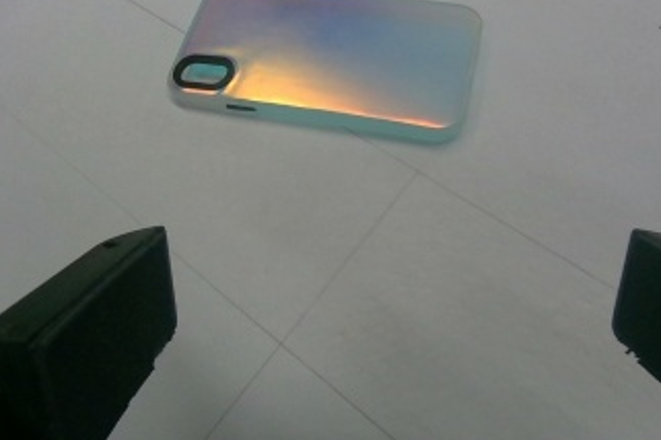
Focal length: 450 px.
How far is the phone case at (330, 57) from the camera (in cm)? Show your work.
Real size ≈ 14.5 cm
Endpoints: (187, 36), (472, 79)
Apparent size = sqrt((472 - 187)^2 + (79 - 36)^2) = 288 px
Distance from the camera = focal length * real size / apparent size = 450 * 14.5 / 288 = 22.7 cm
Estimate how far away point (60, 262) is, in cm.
20.1
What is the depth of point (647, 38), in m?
0.209
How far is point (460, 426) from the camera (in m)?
0.158
